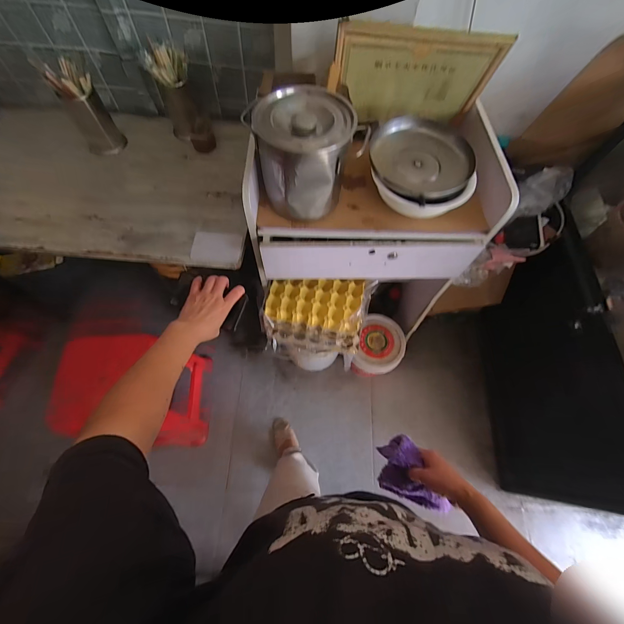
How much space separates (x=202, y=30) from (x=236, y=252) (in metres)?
0.651

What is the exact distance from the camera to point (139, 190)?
875mm

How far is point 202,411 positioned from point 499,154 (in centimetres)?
137.2

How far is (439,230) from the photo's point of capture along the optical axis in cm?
76.2

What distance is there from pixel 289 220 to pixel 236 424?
956 millimetres

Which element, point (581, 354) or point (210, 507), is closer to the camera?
point (581, 354)

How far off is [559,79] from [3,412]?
96.61 inches

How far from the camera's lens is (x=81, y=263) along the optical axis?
1.754 m

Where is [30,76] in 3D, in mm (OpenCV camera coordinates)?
(-941, -786, 964)

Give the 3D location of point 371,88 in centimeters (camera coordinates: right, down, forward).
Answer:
(14.8, -56.4, 74.0)

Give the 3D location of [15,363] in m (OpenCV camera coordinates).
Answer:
(-1.355, 0.238, 1.313)

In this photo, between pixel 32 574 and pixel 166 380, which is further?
pixel 166 380

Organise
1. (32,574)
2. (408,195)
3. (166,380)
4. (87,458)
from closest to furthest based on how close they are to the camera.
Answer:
(32,574), (87,458), (166,380), (408,195)

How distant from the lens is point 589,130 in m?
0.952

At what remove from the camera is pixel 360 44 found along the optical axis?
649 mm

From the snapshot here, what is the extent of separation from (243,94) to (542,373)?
1399mm

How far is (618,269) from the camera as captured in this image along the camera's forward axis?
0.960 metres

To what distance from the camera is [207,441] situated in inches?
47.94

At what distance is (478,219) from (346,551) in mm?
769

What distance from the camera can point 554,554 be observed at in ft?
3.675

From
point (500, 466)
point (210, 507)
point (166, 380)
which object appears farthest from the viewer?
point (500, 466)

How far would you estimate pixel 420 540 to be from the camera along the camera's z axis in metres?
0.232

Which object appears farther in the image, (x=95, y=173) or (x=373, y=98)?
(x=95, y=173)
